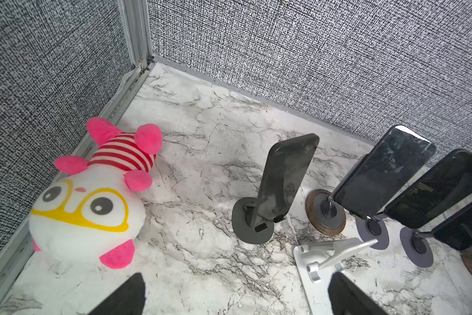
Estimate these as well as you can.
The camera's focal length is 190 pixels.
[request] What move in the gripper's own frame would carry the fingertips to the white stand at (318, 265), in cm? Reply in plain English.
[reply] The gripper should go 13.3 cm right, 16.9 cm down and 14.8 cm forward.
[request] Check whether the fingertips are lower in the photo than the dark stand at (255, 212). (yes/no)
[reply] Yes.
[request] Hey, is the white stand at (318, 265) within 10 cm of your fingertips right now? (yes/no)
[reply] No
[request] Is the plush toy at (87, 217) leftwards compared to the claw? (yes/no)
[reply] Yes
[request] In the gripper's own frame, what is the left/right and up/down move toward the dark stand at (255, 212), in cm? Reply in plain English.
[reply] To center the dark stand at (255, 212) on the tool axis, the gripper moves 3.0 cm right and 7.4 cm down.
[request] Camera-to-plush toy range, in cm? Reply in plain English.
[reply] That's 21.5 cm.
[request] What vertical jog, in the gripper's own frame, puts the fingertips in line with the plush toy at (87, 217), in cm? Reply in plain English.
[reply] The TCP, moving up or down in gripper coordinates to center on the plush toy at (87, 217), needs to go 4.9 cm down.
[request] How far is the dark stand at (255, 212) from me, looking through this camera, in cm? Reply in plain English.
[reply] Looks like 26.5 cm.
